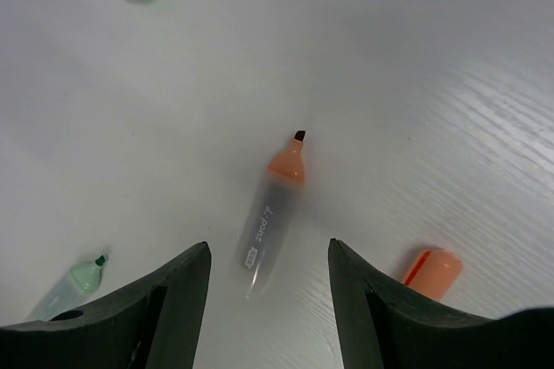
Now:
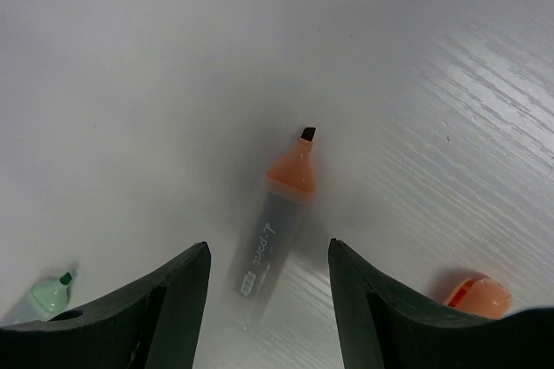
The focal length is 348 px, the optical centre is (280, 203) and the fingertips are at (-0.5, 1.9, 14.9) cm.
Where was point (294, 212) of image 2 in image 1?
[289, 197]
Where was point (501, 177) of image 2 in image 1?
[451, 168]
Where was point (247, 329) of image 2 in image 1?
[250, 297]
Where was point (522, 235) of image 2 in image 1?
[470, 215]
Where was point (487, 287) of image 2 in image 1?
[441, 254]
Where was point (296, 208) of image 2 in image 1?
[291, 194]
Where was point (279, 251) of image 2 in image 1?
[277, 229]
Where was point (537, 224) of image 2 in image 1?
[481, 205]
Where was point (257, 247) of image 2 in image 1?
[259, 226]
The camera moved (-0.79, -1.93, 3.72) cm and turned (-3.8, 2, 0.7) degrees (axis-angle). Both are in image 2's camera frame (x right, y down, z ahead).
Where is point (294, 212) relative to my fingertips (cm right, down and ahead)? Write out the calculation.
Same point in image 1: (289, 197)
Lens distortion: small
With the camera's turn undone = (289, 197) rotated by (3.8, -2, -0.7) degrees = (277, 174)
Disparity in y = 174 − 212 = -38 px
Pixels from centre = 174 − 203 = -29 px
Depth = (focal length × move down − pixels from centre × move ahead) ÷ disparity = (348 × (-1.93) − (-29) × 3.72) ÷ (-38) = (-671.64 − (-107.88)) ÷ (-38) = -563.76 ÷ (-38) = 14.8 cm
Right of the camera = (x − centre x) × depth ÷ focal length = (294 − 280) × 14.8 ÷ 348 = 0.6 cm
Down from the camera = (y − centre y) × depth ÷ focal length = (212 − 203) × 14.8 ÷ 348 = 0.4 cm
Offset = (right, down, depth) − fingertips = (0.6, 0.4, 14.8) − (-0.5, 1.9, 14.9) = (1.1, -1.5, -0.1) cm
Would the fingertips close on that exact spot? maybe
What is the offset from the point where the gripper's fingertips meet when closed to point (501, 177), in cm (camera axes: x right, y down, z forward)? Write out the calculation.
Same point in image 1: (451, 168)
Lens distortion: small
With the camera's turn undone = (451, 168) rotated by (3.8, -2, -0.7) degrees = (437, 143)
Disparity in x = 437 − 501 = -64 px
Pixels from centre = 437 − 280 = 157 px
Depth = (focal length × move right − pixels from centre × move ahead) ÷ disparity = (348 × (-0.79) − 157 × 3.72) ÷ (-64) = (-274.92 − 584.04) ÷ (-64) = -858.96 ÷ (-64) = 13.4 cm
Right of the camera = (x − centre x) × depth ÷ focal length = (501 − 280) × 13.4 ÷ 348 = 8.5 cm
Down from the camera = (y − centre y) × depth ÷ focal length = (177 − 203) × 13.4 ÷ 348 = -1.0 cm
Offset = (right, down, depth) − fingertips = (8.5, -1.0, 13.4) − (-0.5, 1.9, 14.9) = (9.0, -2.9, -1.5) cm
Would the fingertips close on that exact spot? no
